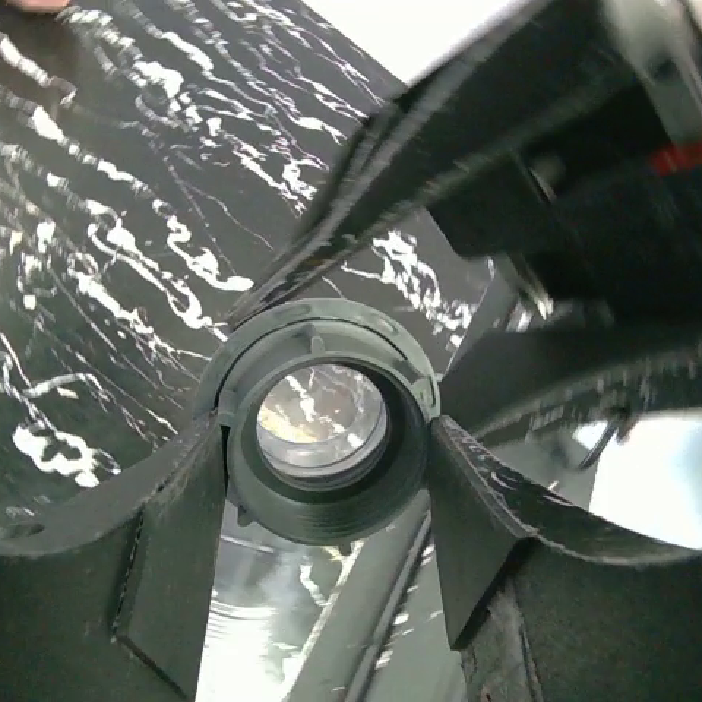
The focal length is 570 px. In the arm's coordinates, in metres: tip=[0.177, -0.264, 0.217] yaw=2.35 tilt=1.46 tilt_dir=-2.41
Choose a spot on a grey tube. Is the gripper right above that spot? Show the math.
Grey tube: at (325, 515)
Spot straight below the gripper: (304, 450)
Error right in the image ~ 0.005 m
Error up in the image ~ -0.019 m
Image right, in the arm's axes = (cos(yaw), sin(yaw)) = (cos(2.35), sin(2.35)) = (-0.703, 0.711)
Image up, in the arm's axes = (-sin(yaw), cos(yaw)) = (-0.711, -0.703)
Move = error right * image right + error up * image up = 0.005 * (-0.703, 0.711) + (-0.019) * (-0.711, -0.703) = (0.010, 0.017) m
New position = tip + move = (0.177, -0.264) + (0.010, 0.017) = (0.187, -0.247) m
Length of the move = sqrt(0.010**2 + 0.017**2) = 0.01972 m
Lined up (within 0.02 m)? 0.01972 < 0.02, so yes
